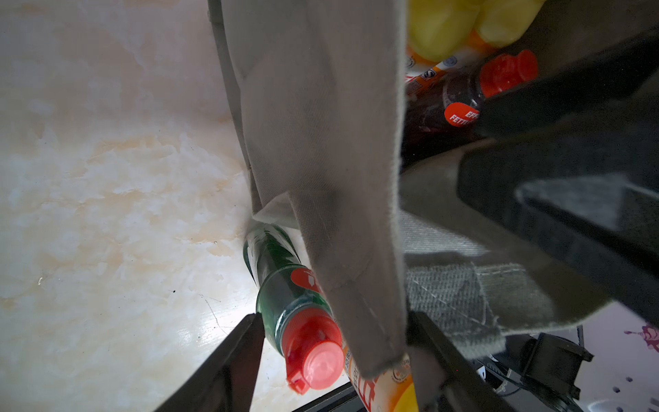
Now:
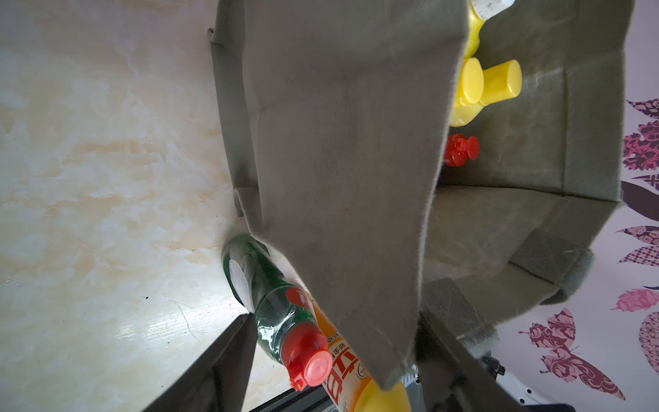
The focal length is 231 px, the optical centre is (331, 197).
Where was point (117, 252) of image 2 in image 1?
[143, 246]
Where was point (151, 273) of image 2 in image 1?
[176, 266]
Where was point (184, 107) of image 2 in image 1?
[193, 97]
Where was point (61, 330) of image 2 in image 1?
[99, 322]
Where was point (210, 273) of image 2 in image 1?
[234, 265]
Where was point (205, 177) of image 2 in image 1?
[220, 166]
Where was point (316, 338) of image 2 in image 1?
[323, 326]
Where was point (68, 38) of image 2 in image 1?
[82, 43]
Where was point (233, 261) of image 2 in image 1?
[248, 248]
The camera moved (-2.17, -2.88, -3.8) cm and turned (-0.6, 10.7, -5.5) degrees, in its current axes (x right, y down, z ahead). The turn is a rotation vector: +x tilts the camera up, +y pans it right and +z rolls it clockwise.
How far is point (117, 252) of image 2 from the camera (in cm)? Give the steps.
Same point in image 1: (143, 246)
Lens distortion: small
Without the rotation = (143, 246) rotated by (0.6, -10.7, 5.5) degrees = (53, 229)
Disparity in x = 53 − 117 = -64 px
Pixels from centre = 53 − 331 = -278 px
Depth = (focal length × move right − pixels from centre × move ahead) ÷ disparity = (231 × (-2.17) − (-278) × (-3.8)) ÷ (-64) = (-501.27 − 1056.4) ÷ (-64) = -1557.67 ÷ (-64) = 24.3 cm
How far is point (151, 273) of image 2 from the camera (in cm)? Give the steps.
Same point in image 1: (176, 266)
Lens distortion: small
Without the rotation = (176, 266) rotated by (0.6, -10.7, 5.5) degrees = (97, 255)
Disparity in x = 97 − 151 = -54 px
Pixels from centre = 97 − 331 = -234 px
Depth = (focal length × move right − pixels from centre × move ahead) ÷ disparity = (231 × (-2.17) − (-234) × (-3.8)) ÷ (-54) = (-501.27 − 889.2) ÷ (-54) = -1390.47 ÷ (-54) = 25.7 cm
